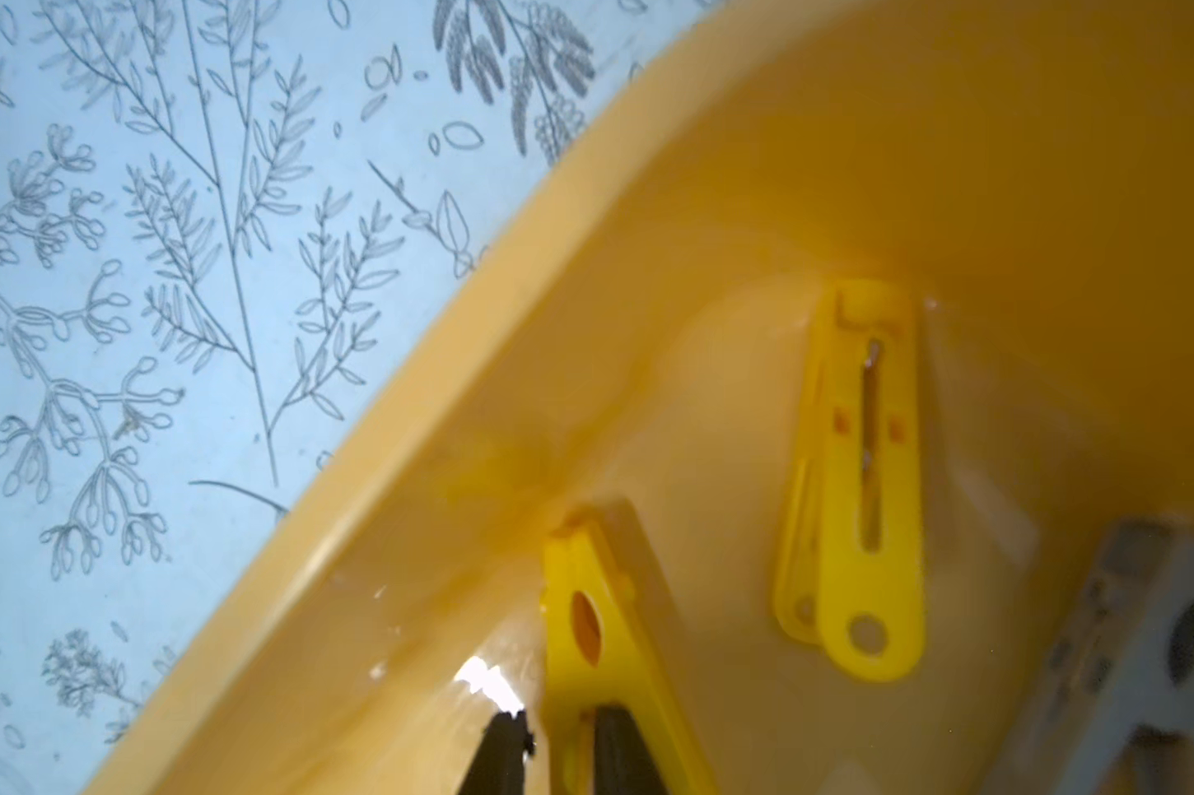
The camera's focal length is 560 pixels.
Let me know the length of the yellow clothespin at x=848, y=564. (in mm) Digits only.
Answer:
55
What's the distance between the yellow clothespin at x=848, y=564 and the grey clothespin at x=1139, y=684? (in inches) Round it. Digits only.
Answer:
2
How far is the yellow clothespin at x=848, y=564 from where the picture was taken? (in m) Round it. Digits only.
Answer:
0.08
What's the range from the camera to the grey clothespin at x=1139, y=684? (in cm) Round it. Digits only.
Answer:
8
